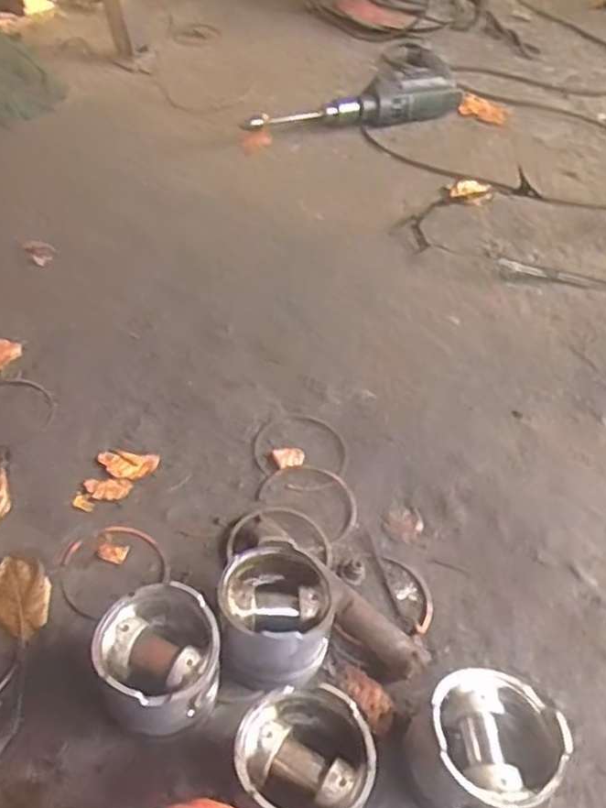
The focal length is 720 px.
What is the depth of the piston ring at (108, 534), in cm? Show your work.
Opposite edges: (62, 597), (157, 541)
Actual span ≈ 10.5 cm
Apparent span = √((157 - 62)² + (597 - 541)²) = 110 px
Depth = focal length × actual span / apparent span = 720 × 10.5 / 110 = 68.7 cm
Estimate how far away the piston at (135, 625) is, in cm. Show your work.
Opposite edges: (158, 582), (158, 737)
Actual span ≈ 12.3 cm
Apparent span = 737 - 582 = 155 px
Depth = focal length × actual span / apparent span = 720 × 12.3 / 155 = 57.1 cm
